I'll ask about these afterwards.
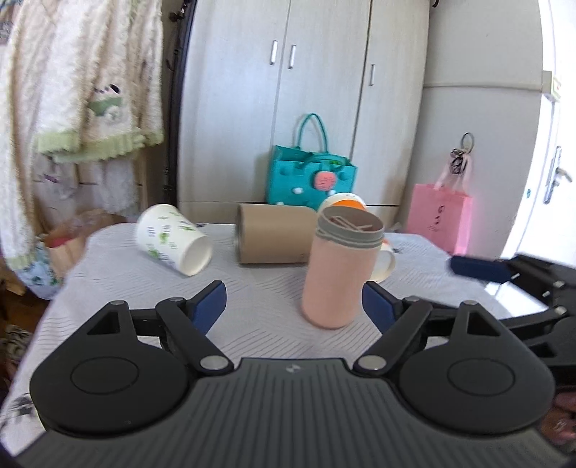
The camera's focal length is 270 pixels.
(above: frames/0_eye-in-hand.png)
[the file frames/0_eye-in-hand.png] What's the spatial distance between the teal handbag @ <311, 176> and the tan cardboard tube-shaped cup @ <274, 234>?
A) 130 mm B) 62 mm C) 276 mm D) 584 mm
D
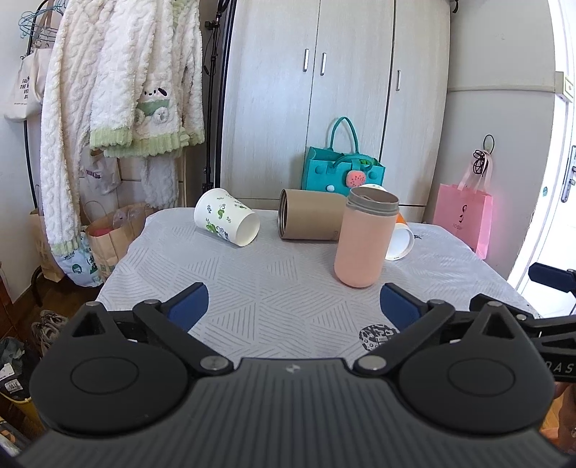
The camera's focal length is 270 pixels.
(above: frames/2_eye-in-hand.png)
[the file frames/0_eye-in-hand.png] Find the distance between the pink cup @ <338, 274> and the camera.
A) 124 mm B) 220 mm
B
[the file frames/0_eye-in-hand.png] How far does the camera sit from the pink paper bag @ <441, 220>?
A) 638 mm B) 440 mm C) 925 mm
C
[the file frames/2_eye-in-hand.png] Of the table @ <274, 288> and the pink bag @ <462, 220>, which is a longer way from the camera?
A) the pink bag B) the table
A
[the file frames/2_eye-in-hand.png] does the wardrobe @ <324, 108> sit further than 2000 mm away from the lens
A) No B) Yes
A
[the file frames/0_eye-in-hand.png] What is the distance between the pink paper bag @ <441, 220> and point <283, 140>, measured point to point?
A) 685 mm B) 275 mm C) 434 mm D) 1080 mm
A
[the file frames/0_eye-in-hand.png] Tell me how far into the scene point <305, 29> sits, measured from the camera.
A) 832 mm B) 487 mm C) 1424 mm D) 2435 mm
A
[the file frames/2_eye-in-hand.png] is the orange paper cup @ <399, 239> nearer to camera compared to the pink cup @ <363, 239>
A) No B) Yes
A
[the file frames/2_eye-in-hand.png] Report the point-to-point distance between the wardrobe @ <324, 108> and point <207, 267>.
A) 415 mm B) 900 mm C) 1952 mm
B
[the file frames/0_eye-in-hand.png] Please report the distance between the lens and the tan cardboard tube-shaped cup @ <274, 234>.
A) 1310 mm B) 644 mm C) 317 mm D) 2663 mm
C
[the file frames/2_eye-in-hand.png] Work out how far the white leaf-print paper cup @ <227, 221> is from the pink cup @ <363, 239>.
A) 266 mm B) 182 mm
B
